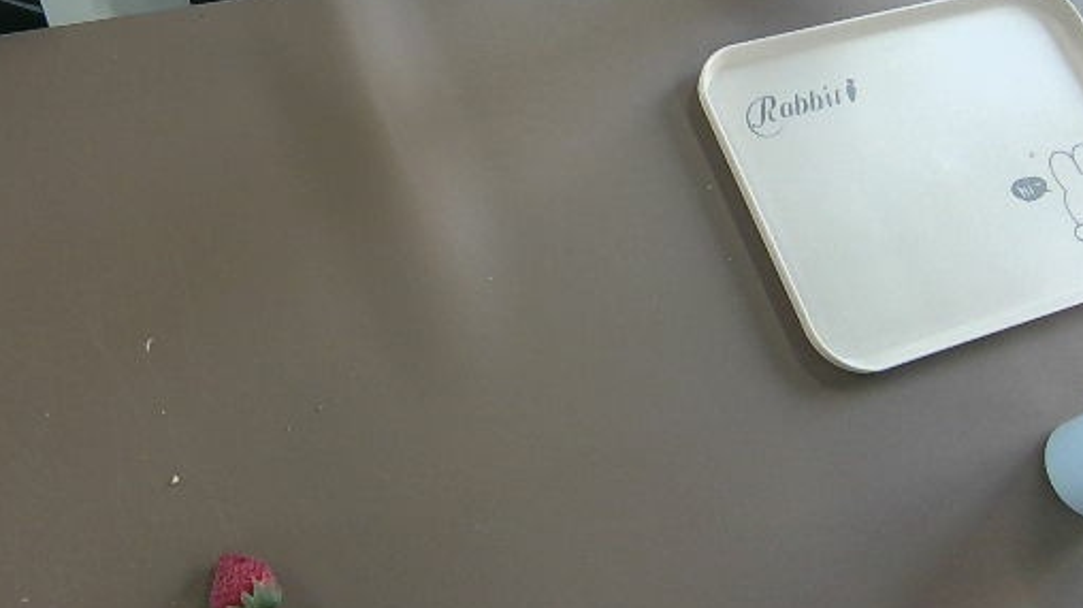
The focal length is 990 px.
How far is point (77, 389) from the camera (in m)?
0.510
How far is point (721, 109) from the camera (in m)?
0.633
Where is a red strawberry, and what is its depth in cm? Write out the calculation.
Pixel: (246, 594)
Endpoints: (212, 592), (280, 592)
Span in pixels = 280 - 212 = 68 px
True span ≈ 3.2 cm
Distance from the camera = focal length · true span / span in pixels = 990 · 3.2 / 68 = 46.6 cm
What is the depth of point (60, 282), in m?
0.530
